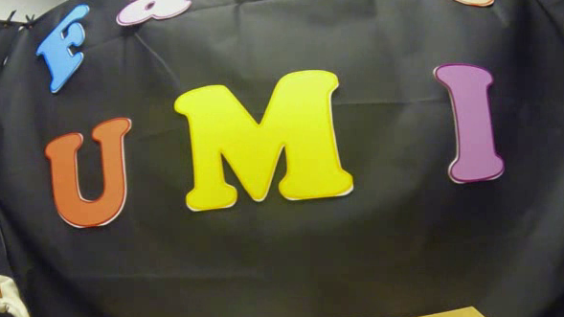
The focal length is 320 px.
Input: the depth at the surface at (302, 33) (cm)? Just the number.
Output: 69.0
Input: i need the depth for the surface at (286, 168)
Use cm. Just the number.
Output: 64.1
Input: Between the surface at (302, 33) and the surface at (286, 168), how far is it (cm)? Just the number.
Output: 37.5
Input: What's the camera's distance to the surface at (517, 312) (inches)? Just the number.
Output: 20.6
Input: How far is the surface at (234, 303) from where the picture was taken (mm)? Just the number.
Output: 626
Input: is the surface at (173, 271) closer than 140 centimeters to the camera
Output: yes
